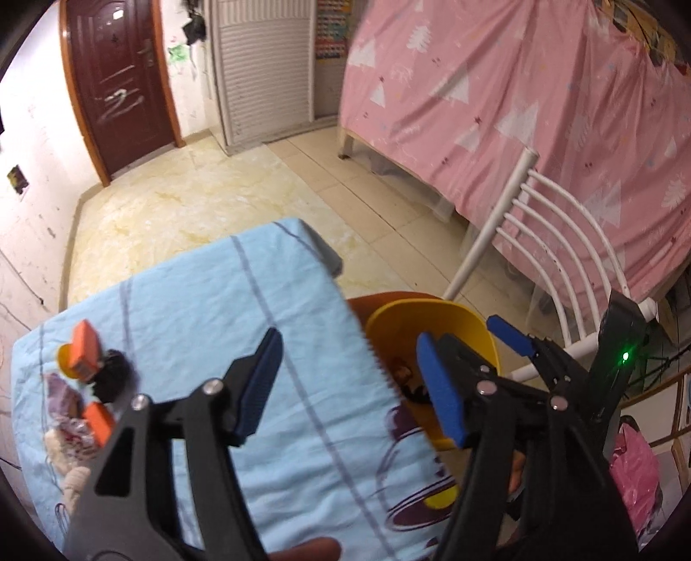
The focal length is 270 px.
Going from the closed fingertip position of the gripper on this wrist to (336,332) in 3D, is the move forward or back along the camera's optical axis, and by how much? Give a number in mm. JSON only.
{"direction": "forward", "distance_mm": 116}

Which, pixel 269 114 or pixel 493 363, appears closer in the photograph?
pixel 493 363

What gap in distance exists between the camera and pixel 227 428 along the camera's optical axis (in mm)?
60

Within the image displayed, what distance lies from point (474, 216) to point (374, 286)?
58.3 cm

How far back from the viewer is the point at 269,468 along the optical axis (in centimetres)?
16.4

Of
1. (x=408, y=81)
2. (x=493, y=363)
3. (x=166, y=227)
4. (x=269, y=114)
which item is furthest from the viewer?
(x=269, y=114)

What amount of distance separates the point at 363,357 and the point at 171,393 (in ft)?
0.62

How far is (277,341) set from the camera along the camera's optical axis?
10.8 centimetres

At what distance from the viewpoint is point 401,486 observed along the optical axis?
0.16 meters

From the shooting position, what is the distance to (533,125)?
2.538 ft

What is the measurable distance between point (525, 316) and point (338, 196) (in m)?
1.26

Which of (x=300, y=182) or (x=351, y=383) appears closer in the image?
(x=351, y=383)

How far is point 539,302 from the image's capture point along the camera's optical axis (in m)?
1.04

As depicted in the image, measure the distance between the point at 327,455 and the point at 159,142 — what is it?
271.8cm

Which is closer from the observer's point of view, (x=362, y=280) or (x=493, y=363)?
(x=493, y=363)

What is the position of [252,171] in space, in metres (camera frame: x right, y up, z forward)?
(-0.675, 0.701, 1.673)

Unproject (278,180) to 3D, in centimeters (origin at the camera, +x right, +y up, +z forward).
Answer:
(-46.3, 59.7, 161.8)

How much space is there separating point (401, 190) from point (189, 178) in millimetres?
1520

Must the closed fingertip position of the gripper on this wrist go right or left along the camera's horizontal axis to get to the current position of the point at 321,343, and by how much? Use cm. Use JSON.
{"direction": "left", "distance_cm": 2.6}

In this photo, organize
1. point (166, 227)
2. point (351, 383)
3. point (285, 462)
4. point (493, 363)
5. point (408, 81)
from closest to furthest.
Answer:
point (285, 462), point (351, 383), point (493, 363), point (408, 81), point (166, 227)

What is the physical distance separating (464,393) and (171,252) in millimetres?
1541

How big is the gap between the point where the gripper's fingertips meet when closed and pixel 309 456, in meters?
0.12

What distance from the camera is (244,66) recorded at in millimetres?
1319

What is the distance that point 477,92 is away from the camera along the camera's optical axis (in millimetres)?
894

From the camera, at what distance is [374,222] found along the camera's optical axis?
4.747 feet

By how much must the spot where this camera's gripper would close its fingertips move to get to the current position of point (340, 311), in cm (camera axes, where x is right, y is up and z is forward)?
(-0.9, -0.4, 12.9)

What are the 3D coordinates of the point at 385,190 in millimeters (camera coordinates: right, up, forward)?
(231, 522, 1633)
